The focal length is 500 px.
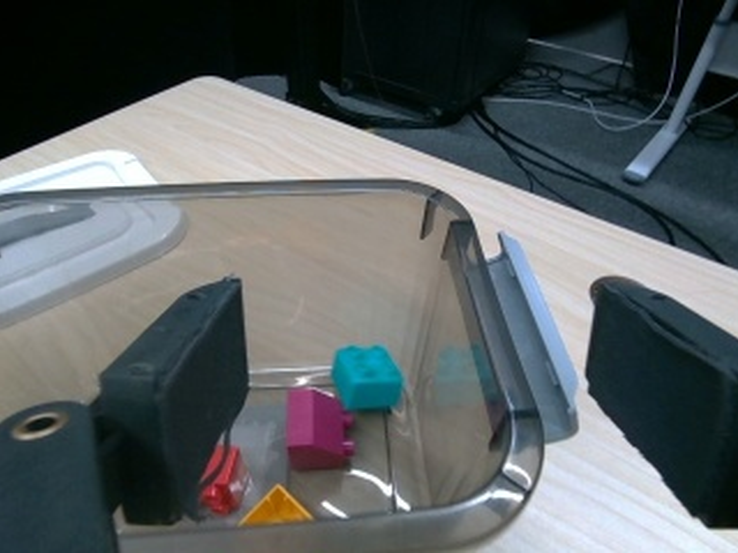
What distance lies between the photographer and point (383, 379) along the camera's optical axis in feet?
0.93

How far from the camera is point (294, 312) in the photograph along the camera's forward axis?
287 mm

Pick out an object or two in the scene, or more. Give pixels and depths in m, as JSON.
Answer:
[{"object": "teal block", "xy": [367, 376], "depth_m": 0.282}]

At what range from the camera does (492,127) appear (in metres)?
1.81

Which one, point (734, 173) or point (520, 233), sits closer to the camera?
point (520, 233)

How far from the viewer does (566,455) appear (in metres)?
0.28

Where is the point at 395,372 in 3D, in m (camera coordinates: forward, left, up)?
(0.288, -0.015, -0.055)

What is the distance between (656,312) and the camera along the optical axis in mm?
80

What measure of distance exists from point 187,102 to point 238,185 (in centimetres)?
39.9

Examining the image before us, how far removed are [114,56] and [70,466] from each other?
1362 mm

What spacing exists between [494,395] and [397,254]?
0.365ft

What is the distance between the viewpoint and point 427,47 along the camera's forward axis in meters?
1.69

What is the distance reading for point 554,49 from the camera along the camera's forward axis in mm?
2169

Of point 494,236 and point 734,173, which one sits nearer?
point 494,236

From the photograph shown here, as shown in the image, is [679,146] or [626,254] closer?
[626,254]

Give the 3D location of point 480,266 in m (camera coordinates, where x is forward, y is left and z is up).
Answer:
(0.204, -0.046, 0.004)

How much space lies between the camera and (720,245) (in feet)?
4.52

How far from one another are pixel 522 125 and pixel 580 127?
21.3 centimetres
